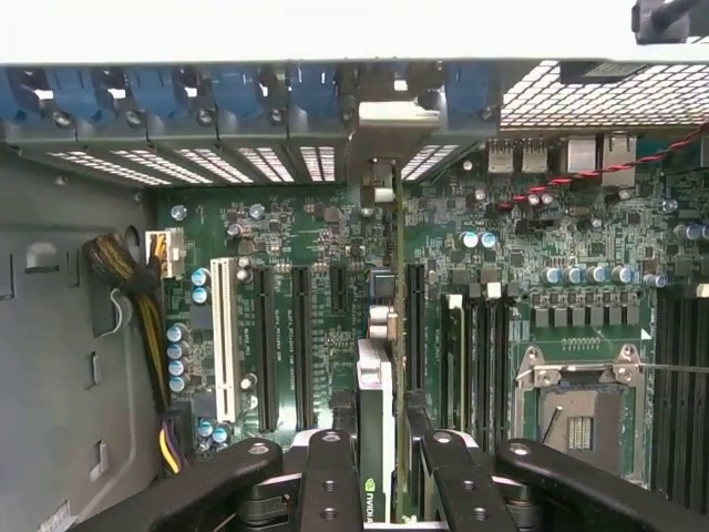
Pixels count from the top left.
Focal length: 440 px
depth of the gpu at (x=374, y=427) = 132 millimetres
more distant of the spot at pixel (x=492, y=188) / the spot at pixel (x=162, y=509) = the spot at pixel (x=492, y=188)
the spot at pixel (x=152, y=246) observed depth = 205 millimetres
larger camera distance the spot at pixel (x=90, y=473) or the spot at pixel (x=540, y=369) = the spot at pixel (x=540, y=369)
